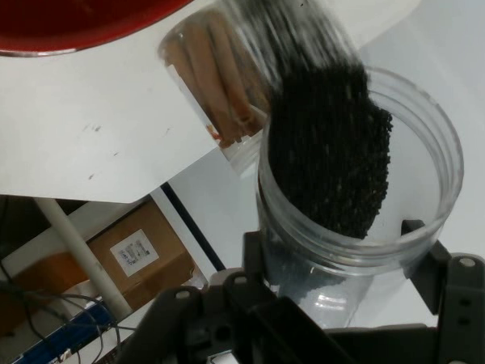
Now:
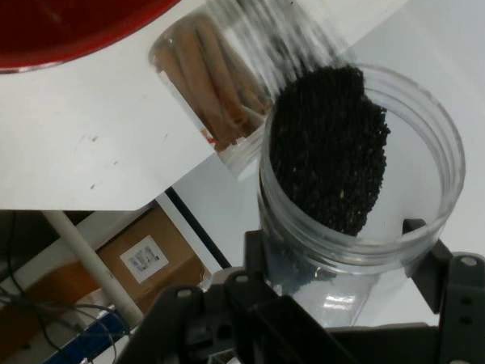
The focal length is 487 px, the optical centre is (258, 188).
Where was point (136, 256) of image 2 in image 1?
[126, 249]
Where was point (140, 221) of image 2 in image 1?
[132, 214]
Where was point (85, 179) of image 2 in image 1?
[84, 168]
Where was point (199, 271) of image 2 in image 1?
[189, 267]
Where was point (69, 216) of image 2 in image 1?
[62, 205]
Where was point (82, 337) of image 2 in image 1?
[67, 327]
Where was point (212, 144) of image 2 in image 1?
[217, 140]
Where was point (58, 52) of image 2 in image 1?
[77, 40]
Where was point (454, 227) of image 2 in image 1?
[446, 238]
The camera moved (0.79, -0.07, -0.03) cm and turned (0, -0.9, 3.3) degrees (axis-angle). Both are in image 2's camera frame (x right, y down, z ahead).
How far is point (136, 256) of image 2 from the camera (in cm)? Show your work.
Match in image 1: (126, 249)
Lens distortion: small
Corrected for the turn = (126, 249) rotated by (0, 0.9, -3.3) degrees = (138, 256)
Shift in x = 138 − 136 = 2 px, too small to triangulate
Depth by eye ≈ 138.8 cm
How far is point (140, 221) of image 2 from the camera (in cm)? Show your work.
Match in image 1: (132, 214)
Lens distortion: small
Corrected for the turn = (132, 214) rotated by (0, 0.9, -3.3) degrees = (142, 221)
Shift in x = 142 − 140 = 2 px, too small to triangulate
Depth by eye ≈ 140.0 cm
